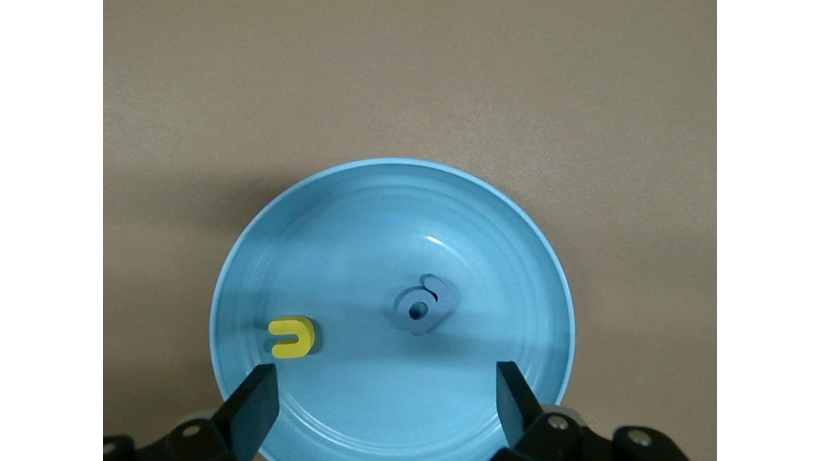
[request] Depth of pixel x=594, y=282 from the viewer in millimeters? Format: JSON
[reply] {"result_mm": 223}
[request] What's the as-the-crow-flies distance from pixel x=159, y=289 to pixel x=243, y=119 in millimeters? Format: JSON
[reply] {"result_mm": 114}
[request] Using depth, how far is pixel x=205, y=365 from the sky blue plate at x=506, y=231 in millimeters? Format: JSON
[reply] {"result_mm": 199}
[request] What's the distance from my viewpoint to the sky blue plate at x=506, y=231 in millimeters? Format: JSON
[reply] {"result_mm": 205}
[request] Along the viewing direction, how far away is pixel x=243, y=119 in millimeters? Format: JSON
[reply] {"result_mm": 210}
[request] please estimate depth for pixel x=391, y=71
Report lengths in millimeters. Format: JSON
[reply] {"result_mm": 207}
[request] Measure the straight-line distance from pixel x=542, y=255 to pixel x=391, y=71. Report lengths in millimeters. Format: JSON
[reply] {"result_mm": 132}
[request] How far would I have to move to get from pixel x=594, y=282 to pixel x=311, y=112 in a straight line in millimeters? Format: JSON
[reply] {"result_mm": 194}
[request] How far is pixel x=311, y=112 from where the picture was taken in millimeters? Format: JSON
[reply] {"result_mm": 210}
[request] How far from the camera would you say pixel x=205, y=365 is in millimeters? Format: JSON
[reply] {"result_mm": 227}
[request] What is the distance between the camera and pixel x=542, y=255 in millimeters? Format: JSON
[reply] {"result_mm": 200}
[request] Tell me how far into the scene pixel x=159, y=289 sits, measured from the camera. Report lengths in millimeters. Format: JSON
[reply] {"result_mm": 221}
